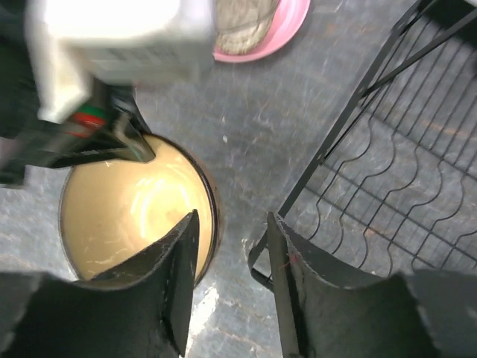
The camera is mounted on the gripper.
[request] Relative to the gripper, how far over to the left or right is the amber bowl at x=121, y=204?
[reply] The off-center distance of the amber bowl at x=121, y=204 from the gripper centerline is 3.9 inches to the left.
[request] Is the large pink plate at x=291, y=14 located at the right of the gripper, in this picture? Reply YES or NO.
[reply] YES
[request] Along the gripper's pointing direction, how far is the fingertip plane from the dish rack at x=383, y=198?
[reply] Along the gripper's pointing direction, the dish rack at x=383, y=198 lies ahead of the fingertips by 5.8 inches.
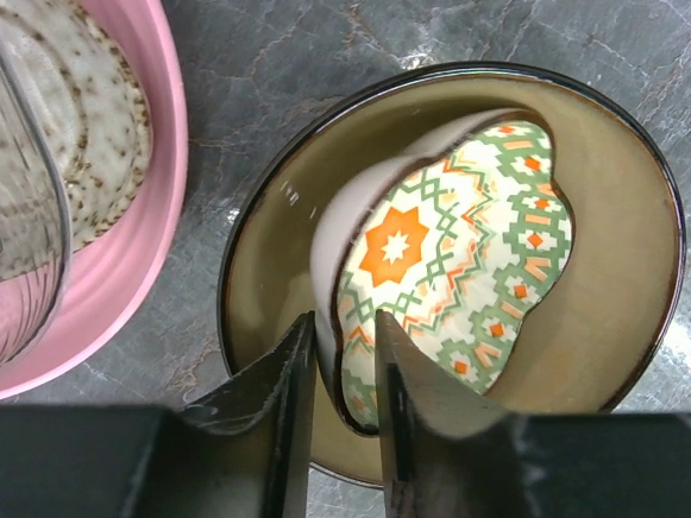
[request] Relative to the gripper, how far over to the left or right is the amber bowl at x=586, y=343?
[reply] The off-center distance of the amber bowl at x=586, y=343 from the gripper centerline is 3.1 inches to the right.
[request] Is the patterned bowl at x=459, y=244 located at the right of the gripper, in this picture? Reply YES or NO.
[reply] YES
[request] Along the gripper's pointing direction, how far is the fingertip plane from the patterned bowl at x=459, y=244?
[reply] Along the gripper's pointing direction, the patterned bowl at x=459, y=244 lies ahead of the fingertips by 1.1 inches.
